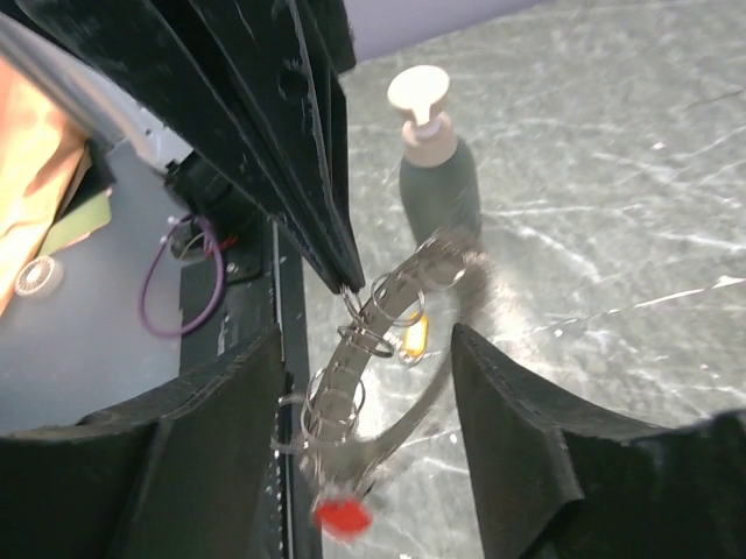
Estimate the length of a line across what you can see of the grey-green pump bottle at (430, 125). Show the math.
Actual size ≈ 14.8 cm
Opposite edges: (422, 67), (444, 226)
Apparent size = √((444 − 422)² + (226 − 67)²) = 161 px
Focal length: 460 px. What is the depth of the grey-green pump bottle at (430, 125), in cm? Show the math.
Depth = focal length × actual size / apparent size = 460 × 14.8 / 161 = 42.3 cm
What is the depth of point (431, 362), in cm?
45.9
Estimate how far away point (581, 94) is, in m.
0.581
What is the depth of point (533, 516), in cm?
7.1
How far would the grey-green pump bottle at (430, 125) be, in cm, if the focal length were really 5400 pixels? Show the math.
Depth = focal length × actual size / apparent size = 5400 × 14.8 / 161 = 496.4 cm
